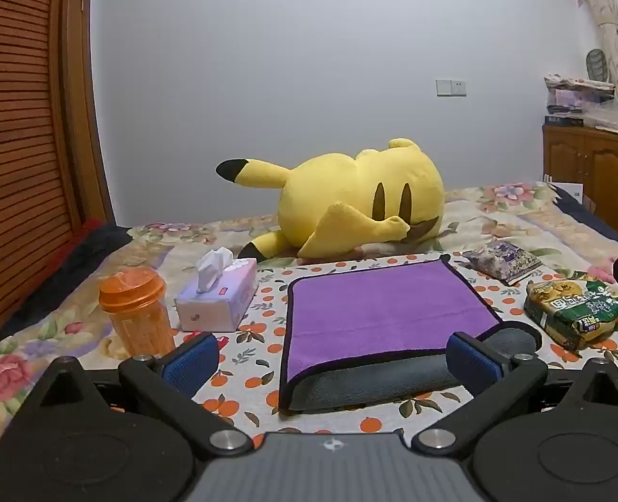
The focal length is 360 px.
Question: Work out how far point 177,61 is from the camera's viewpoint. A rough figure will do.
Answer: 1.6 metres

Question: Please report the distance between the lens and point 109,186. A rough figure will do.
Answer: 1.8 metres

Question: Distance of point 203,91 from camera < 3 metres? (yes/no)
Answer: yes

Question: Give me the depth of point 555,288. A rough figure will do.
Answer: 0.4 metres

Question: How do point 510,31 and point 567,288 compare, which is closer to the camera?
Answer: point 567,288

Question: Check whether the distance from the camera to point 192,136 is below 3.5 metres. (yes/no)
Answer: yes

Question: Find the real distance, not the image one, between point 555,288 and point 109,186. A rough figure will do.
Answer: 2.1 metres

